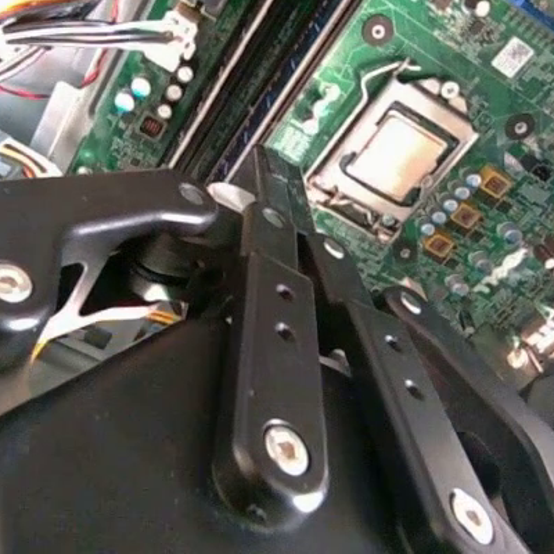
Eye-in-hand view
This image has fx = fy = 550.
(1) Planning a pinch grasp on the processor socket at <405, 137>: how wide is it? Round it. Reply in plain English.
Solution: The real-world width of the processor socket at <405, 137> is close to 3 inches.
